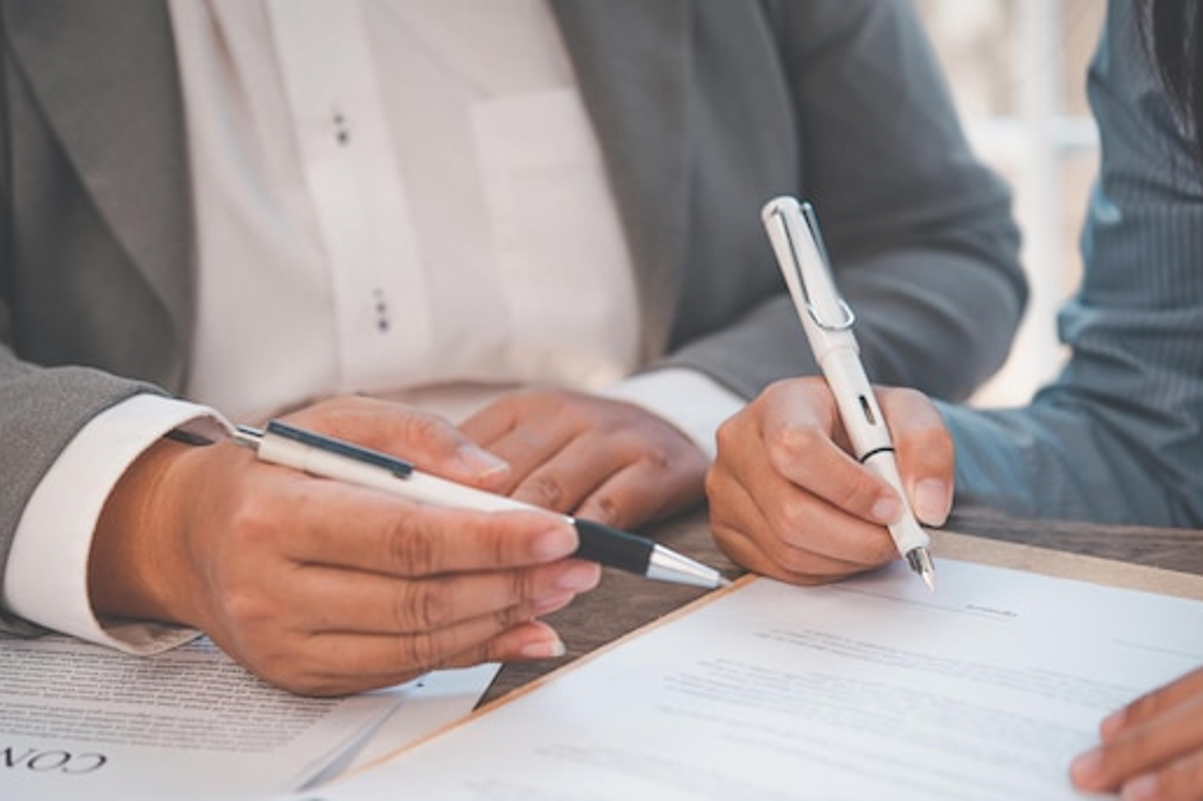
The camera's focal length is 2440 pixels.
Would you mind estimating how wide the white shirt cuff at (78, 519) is (cm)?
7.4 centimetres

Tell me how long the white pen at (461, 496) is, end to end. [cm]
13.7 centimetres

Measure the pen clip at (342, 449) for me, longest side. [cm]
4.0 centimetres

What's the depth to the white pen at (461, 496) (cm)?
64.8 centimetres

